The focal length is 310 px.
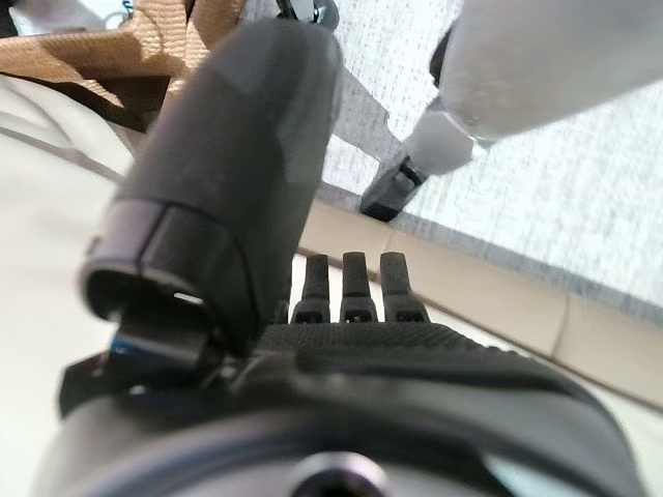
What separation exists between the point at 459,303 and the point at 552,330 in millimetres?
119

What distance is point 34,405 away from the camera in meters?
0.269

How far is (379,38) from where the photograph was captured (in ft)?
1.980

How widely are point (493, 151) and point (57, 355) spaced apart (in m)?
0.713

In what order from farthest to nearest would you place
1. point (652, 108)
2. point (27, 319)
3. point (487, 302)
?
point (652, 108)
point (487, 302)
point (27, 319)

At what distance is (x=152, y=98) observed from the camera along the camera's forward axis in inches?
22.37

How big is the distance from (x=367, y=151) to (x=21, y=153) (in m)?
0.548

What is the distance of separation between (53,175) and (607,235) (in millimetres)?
920

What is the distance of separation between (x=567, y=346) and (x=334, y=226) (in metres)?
0.324

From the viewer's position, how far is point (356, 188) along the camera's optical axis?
2.194 ft

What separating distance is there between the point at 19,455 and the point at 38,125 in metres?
0.399

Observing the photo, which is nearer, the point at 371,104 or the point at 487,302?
the point at 487,302

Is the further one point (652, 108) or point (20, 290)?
point (652, 108)

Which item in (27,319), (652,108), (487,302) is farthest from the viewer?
(652,108)

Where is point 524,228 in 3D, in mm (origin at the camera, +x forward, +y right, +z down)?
(615, 426, -36)

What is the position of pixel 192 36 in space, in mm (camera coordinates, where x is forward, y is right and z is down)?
(539, -196, -360)

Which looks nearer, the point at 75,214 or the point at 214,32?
the point at 75,214

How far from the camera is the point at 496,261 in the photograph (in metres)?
0.634

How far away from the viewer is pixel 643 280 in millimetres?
620

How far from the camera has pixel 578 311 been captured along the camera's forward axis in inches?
16.43

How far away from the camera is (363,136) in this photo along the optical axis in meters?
0.637

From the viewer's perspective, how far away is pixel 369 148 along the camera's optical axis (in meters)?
0.640

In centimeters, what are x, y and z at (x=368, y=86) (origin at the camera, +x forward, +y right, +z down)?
(61.5, 12.1, -31.4)
